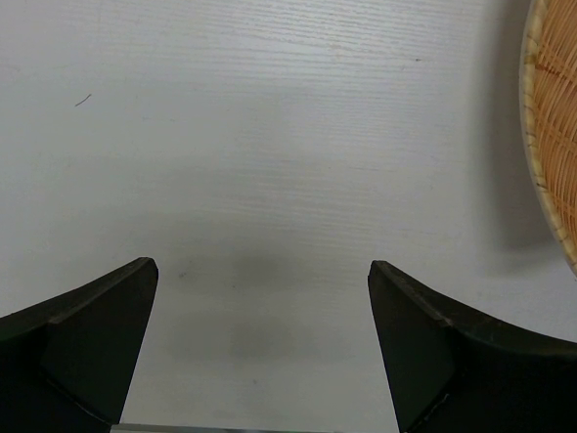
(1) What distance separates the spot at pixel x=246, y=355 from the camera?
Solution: around 0.29 m
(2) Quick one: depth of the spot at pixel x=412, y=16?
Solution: around 0.25 m
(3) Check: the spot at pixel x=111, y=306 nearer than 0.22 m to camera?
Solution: yes
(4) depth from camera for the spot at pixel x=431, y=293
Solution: around 0.11 m
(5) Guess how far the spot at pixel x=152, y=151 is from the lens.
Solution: around 0.26 m
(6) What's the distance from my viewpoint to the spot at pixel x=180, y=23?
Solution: around 0.24 m
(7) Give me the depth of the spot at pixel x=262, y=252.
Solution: around 0.28 m
